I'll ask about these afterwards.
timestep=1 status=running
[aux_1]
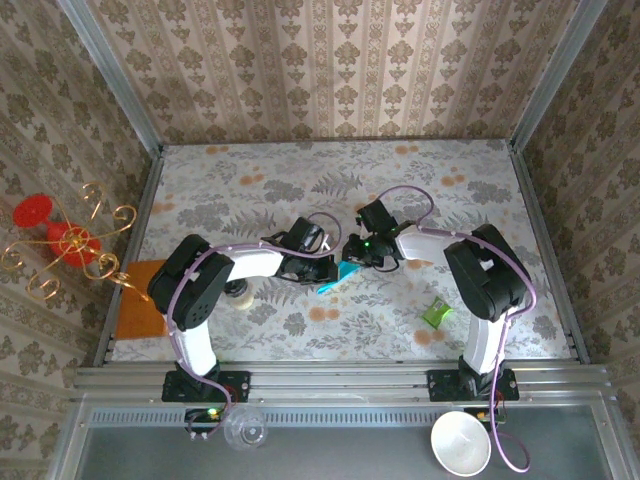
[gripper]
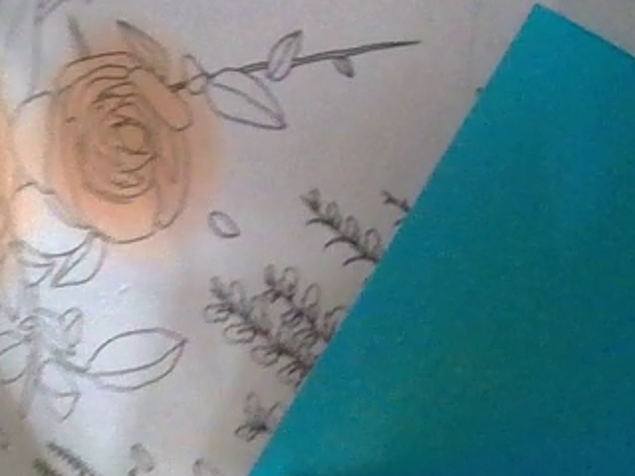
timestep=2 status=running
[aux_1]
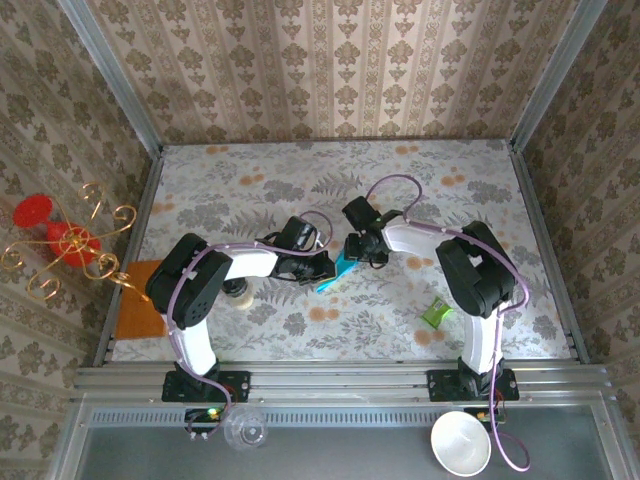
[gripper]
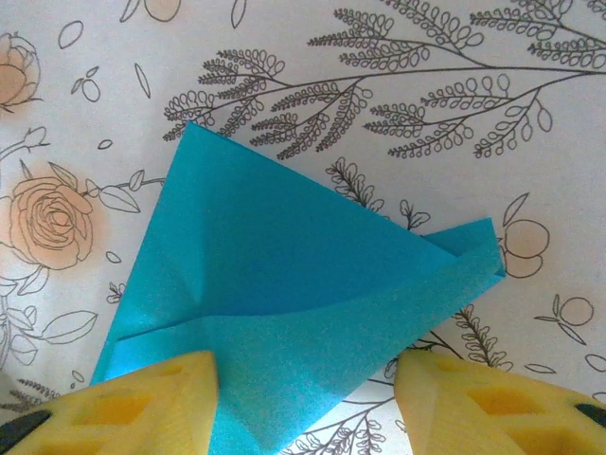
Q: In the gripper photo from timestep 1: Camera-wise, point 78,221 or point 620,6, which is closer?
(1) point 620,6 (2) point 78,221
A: 1
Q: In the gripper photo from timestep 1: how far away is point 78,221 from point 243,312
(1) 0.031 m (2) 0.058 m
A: 1
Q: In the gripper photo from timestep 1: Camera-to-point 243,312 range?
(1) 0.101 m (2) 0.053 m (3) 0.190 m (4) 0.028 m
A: 1
